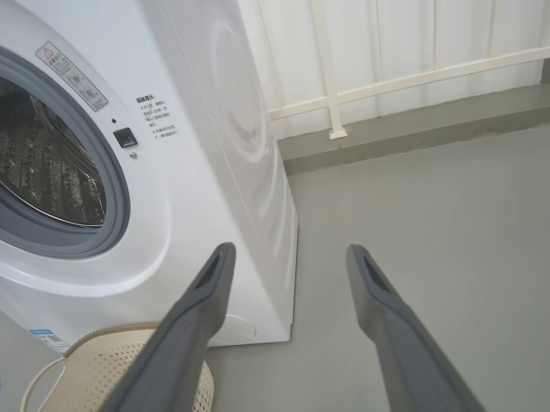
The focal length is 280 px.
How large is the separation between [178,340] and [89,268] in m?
0.522

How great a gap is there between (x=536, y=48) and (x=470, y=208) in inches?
25.32

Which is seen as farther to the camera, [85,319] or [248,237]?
[85,319]

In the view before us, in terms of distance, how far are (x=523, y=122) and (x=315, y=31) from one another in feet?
2.551

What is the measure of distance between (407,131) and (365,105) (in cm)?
25.2

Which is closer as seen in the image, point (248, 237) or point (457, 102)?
point (248, 237)

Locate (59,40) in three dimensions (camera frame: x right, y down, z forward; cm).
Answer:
(-22.0, -17.0, 28.5)

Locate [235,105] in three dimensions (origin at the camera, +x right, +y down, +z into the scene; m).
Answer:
(-0.063, -0.161, 0.453)

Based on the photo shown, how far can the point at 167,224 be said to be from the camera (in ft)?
1.320

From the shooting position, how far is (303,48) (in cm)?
103.8

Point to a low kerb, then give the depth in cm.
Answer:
(460, 121), 96.3 cm

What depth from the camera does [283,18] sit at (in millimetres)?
992

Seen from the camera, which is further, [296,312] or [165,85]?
[296,312]

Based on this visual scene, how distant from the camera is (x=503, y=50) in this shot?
906 mm

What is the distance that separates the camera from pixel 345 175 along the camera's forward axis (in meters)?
1.028

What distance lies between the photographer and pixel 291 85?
1.115 metres

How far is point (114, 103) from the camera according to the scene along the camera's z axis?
322 millimetres

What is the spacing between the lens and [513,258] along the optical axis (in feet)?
1.813

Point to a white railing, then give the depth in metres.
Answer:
(432, 75), 1.005 metres
